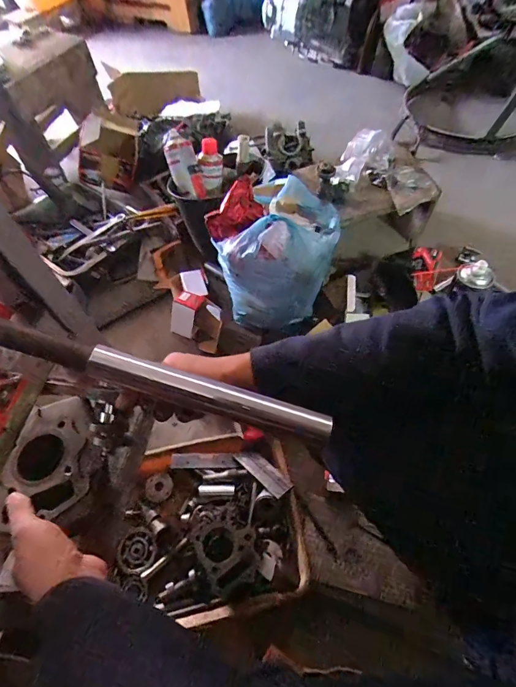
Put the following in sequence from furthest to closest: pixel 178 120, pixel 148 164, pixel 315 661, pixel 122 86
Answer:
pixel 122 86 > pixel 178 120 > pixel 148 164 > pixel 315 661

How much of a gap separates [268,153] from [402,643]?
102.8cm

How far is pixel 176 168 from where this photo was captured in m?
0.88

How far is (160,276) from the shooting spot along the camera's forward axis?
1001 mm

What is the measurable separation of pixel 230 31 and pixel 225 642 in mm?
2562

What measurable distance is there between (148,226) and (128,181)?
24.7cm

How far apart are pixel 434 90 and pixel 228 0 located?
113.4cm

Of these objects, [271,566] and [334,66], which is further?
[334,66]

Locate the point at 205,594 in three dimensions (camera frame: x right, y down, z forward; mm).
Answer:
(-84, 403, 607)

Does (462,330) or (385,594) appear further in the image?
(385,594)

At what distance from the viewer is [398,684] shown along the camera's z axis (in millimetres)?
533

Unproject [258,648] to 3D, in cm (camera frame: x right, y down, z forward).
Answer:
(0.0, 46.3, 57.4)

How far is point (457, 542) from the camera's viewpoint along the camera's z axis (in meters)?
0.40

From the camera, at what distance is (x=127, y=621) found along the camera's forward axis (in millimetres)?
589

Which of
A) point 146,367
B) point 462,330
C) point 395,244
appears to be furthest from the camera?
point 395,244

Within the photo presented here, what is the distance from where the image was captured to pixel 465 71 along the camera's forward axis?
1429 millimetres

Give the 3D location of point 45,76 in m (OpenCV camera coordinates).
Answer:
(-0.728, -0.912, 1.293)

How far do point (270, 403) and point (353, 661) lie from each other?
1.704 ft

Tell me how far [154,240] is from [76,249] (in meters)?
0.22

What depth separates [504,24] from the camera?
3.749ft

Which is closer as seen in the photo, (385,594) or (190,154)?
(385,594)

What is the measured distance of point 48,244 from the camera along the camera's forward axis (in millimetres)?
1021

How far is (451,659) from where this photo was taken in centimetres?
53.5
